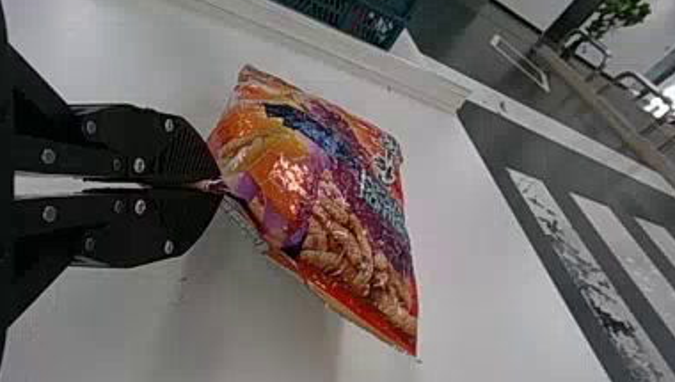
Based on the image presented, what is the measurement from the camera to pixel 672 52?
32.406ft

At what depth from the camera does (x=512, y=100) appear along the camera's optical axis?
155.55 inches

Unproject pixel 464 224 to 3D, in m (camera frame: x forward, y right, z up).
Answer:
(0.414, 0.136, -0.036)

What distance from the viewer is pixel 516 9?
886.1 centimetres

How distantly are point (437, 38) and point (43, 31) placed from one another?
4359 mm

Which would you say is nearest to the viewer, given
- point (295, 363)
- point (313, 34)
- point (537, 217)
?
point (295, 363)

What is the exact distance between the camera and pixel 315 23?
48.5 centimetres

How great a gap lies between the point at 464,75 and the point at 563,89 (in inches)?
133.80

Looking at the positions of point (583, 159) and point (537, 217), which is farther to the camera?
point (583, 159)

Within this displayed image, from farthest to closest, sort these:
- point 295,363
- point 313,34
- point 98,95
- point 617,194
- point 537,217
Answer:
point 617,194 → point 537,217 → point 313,34 → point 98,95 → point 295,363

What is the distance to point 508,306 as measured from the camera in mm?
358

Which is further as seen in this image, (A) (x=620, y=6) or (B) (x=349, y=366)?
(A) (x=620, y=6)

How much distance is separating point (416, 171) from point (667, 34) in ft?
42.175

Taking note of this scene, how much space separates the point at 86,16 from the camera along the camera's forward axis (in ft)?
1.109

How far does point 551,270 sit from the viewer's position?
202.4 centimetres

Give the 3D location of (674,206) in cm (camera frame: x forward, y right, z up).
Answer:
(444.1, 389.4, -18.4)

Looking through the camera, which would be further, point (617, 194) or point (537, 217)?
point (617, 194)

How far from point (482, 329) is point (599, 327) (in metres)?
2.029

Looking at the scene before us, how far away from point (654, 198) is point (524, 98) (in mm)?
1798

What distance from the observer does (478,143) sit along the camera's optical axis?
106.16 inches

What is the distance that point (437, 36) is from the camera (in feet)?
13.778

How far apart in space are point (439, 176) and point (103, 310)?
364 mm

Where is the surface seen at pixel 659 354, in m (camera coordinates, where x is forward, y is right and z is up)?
(2.014, 1.676, -0.850)
